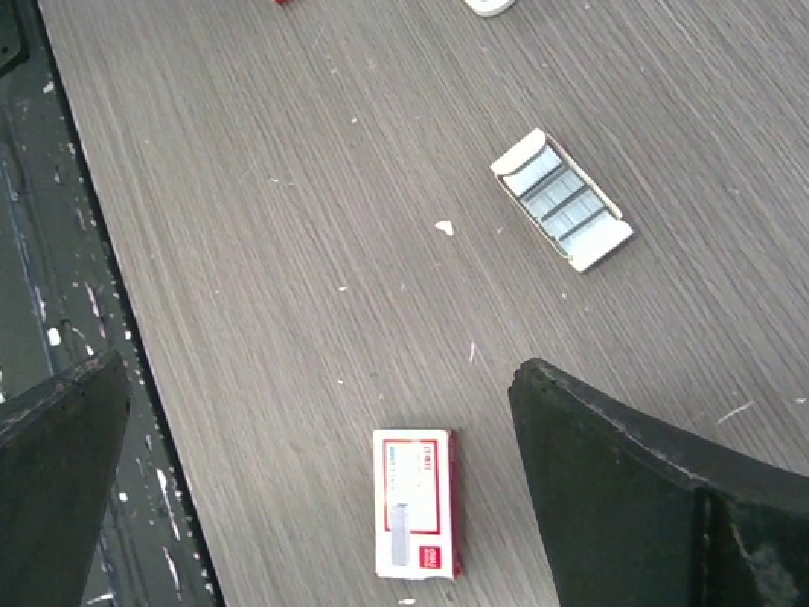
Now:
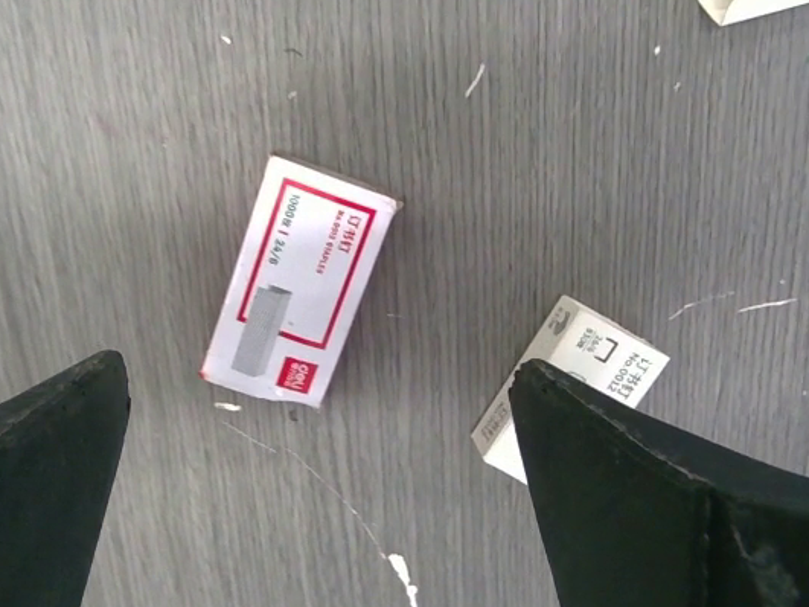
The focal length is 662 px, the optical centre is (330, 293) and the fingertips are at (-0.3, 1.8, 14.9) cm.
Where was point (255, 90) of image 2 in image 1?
[361, 401]
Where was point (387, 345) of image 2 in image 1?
[489, 526]
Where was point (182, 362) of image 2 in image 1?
[369, 576]
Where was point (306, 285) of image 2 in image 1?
[415, 497]
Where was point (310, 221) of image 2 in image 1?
[404, 458]
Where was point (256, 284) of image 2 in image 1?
[388, 505]
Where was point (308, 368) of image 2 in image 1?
[435, 550]
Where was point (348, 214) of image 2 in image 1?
[422, 446]
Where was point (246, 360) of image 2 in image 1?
[397, 556]
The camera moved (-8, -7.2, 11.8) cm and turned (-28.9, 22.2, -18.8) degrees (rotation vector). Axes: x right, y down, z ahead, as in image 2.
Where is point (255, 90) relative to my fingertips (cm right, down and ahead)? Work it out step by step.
In image 1: (361, 401)
Lens distortion: small
With the camera's turn undone = (361, 401) rotated by (28.9, -22.2, 18.8) degrees = (108, 12)
Shift in x = 108 - 255 = -147 px
Pixels from centre = 108 - 330 = -222 px
Depth = (focal length * move right - pixels from centre * move ahead) / shift = (662 * (-8) - (-222) * 11.8) / (-147) = (-5296 - (-2619.6)) / (-147) = -2676.4 / (-147) = 18.2 cm
Right of the camera = (x - centre x) * depth / focal length = (255 - 330) * 18.2 / 662 = -2.1 cm
Down from the camera = (y - centre y) * depth / focal length = (90 - 293) * 18.2 / 662 = -5.6 cm
Offset = (right, down, depth) - fingertips = (-2.1, -5.6, 18.2) - (-0.3, 1.8, 14.9) = (-1.8, -7.4, 3.3) cm
Would closing now pinch that exact spot? no
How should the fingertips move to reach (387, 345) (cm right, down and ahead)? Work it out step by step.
In image 1: (489, 526)
Lens distortion: small
With the camera's turn undone = (489, 526) rotated by (28.9, -22.2, 18.8) degrees = (201, 178)
Shift in x = 201 - 387 = -186 px
Pixels from centre = 201 - 330 = -129 px
Depth = (focal length * move right - pixels from centre * move ahead) / shift = (662 * (-8) - (-129) * 11.8) / (-186) = (-5296 - (-1522.2)) / (-186) = -3773.8 / (-186) = 20.3 cm
Right of the camera = (x - centre x) * depth / focal length = (387 - 330) * 20.3 / 662 = 1.7 cm
Down from the camera = (y - centre y) * depth / focal length = (345 - 293) * 20.3 / 662 = 1.6 cm
Offset = (right, down, depth) - fingertips = (1.7, 1.6, 20.3) - (-0.3, 1.8, 14.9) = (2.0, -0.2, 5.4) cm
Would closing now pinch that exact spot? no
